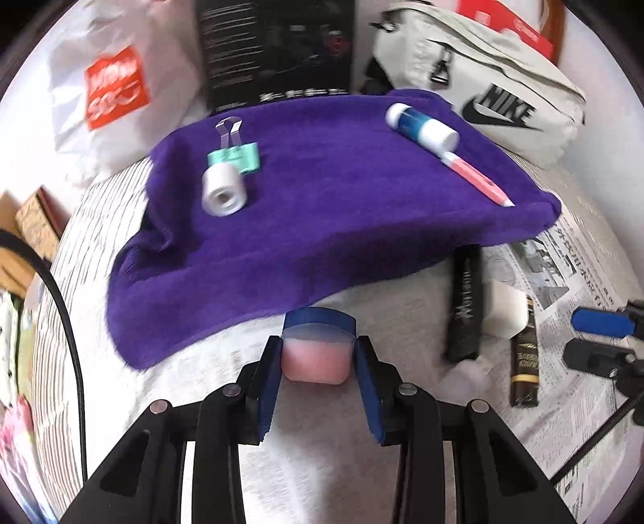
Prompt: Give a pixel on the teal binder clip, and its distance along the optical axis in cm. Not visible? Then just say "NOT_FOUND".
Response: (233, 155), 18.8 centimetres

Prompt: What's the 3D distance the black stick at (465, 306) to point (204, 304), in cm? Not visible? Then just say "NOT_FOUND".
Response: 14.4

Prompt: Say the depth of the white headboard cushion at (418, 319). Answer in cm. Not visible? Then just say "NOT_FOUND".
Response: NOT_FOUND

